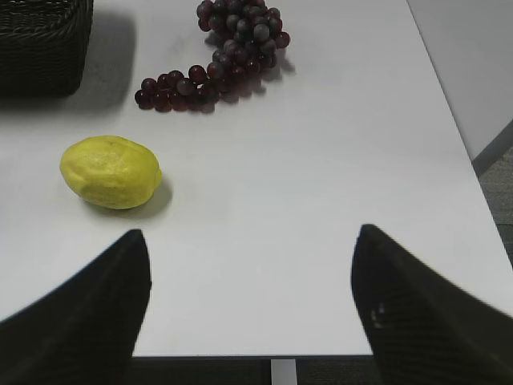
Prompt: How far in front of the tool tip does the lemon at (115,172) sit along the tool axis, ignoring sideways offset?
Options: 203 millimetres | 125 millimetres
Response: 203 millimetres

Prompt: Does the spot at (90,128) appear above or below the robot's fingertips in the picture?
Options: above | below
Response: above

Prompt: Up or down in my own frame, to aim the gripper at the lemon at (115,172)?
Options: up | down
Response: down

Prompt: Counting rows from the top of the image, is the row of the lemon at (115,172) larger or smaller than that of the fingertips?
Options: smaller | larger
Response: smaller

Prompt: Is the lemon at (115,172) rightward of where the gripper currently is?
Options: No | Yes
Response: No

